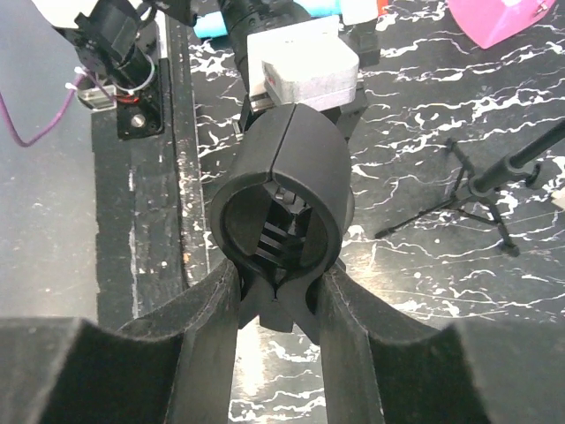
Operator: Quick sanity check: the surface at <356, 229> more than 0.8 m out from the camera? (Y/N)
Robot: N.
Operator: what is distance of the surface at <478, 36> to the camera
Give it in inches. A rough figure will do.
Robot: 18 in.
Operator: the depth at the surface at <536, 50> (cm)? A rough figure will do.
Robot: 46 cm.
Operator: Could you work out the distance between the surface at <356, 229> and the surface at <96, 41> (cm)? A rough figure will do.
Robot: 38 cm.
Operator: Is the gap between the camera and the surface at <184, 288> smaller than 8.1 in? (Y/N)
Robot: N.
